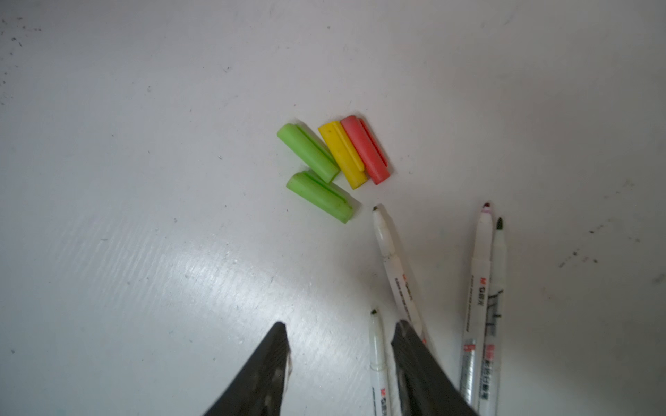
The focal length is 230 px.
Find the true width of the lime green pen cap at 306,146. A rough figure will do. roughly 16 mm
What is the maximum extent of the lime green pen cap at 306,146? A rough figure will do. roughly 41 mm
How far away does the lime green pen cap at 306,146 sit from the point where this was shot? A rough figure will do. roughly 141 mm
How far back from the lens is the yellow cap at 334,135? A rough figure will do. roughly 138 mm
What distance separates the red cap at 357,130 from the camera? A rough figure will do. roughly 138 mm
